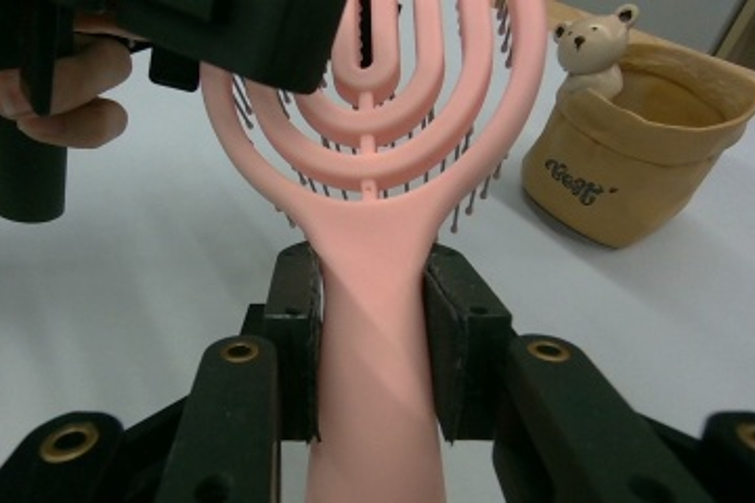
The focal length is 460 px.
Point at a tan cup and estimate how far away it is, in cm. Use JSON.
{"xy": [626, 151], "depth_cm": 20.2}
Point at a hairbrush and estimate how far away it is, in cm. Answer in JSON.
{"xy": [410, 168], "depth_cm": 8.3}
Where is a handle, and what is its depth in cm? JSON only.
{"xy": [38, 200], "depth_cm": 18.5}
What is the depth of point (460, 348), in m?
0.064
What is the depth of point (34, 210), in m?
0.186
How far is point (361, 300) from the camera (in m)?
0.076
